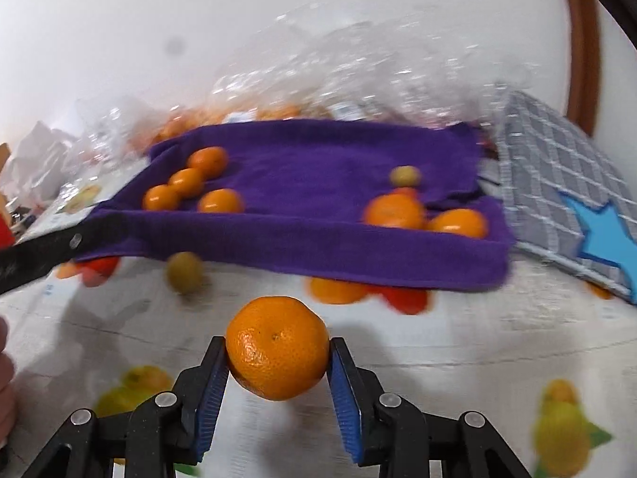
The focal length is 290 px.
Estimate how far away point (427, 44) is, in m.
0.24
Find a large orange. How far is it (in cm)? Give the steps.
Location: (276, 340)
Edge pixels: (277, 297), (277, 400)
Apparent size = 400 − 297 = 103 px
True size ≈ 4.0 cm
Depth = focal length × true size ÷ apparent size = 290 × 4.0 ÷ 103 = 11.3 cm
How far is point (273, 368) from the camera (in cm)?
9.9
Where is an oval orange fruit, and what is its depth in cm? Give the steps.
Location: (218, 201)
Edge pixels: (199, 200), (242, 200)
Apparent size = 242 − 199 = 43 px
True size ≈ 3.4 cm
Depth = focal length × true size ÷ apparent size = 290 × 3.4 ÷ 43 = 22.9 cm
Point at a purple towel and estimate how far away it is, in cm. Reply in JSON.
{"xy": [305, 178], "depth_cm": 27.5}
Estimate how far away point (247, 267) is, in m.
0.21
